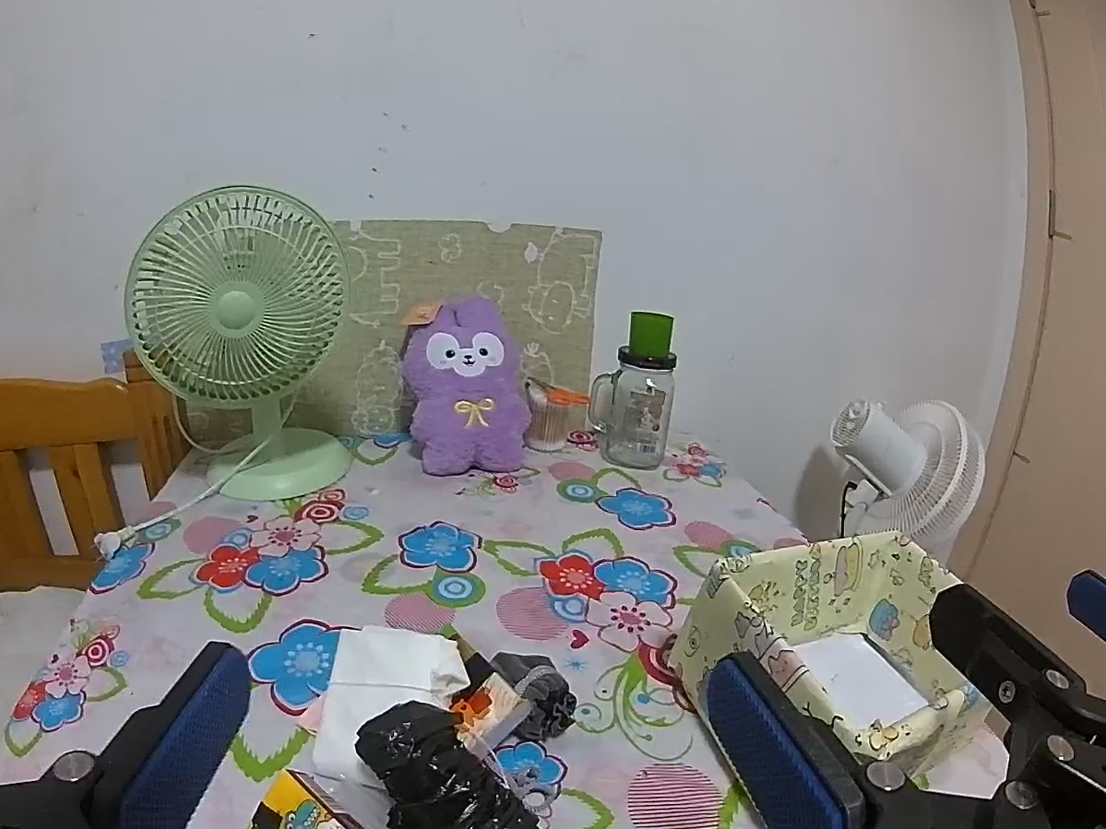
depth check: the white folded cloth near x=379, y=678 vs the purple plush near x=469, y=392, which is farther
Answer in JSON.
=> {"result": "purple plush"}
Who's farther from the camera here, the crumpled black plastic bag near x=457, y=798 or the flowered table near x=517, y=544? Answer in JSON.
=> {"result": "flowered table"}
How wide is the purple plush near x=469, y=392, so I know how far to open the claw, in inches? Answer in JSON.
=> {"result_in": 5.3}
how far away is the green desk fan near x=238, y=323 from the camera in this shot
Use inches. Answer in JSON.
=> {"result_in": 17.7}
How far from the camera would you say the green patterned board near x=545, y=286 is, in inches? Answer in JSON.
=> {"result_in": 27.9}
